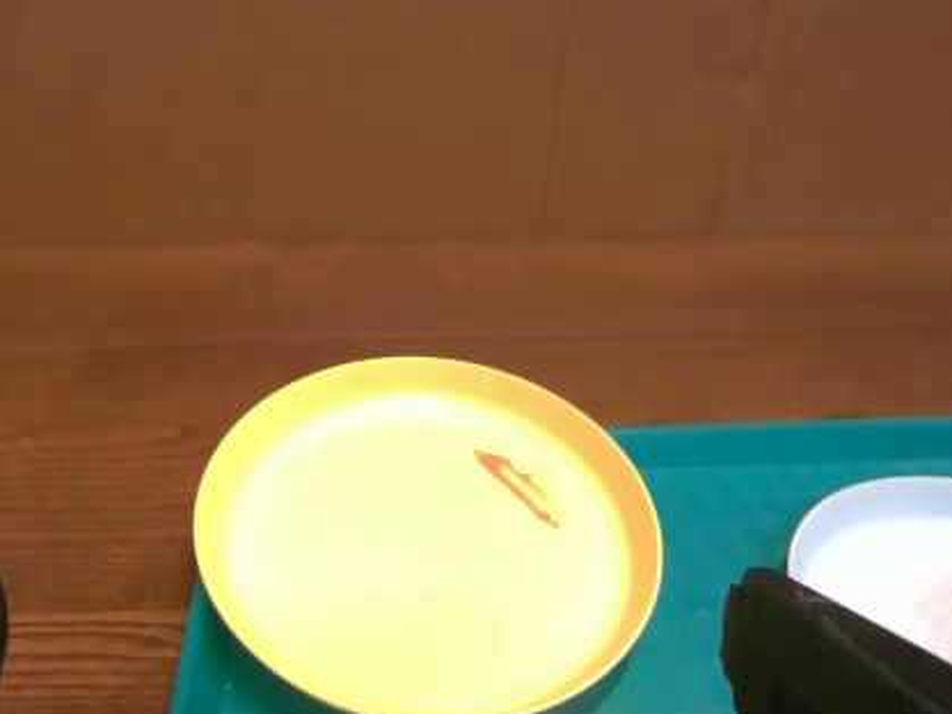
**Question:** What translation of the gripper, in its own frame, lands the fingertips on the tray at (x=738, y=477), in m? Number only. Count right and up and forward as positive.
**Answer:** +0.179, -0.145, +0.221

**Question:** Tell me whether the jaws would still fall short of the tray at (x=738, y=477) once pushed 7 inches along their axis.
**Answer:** Yes

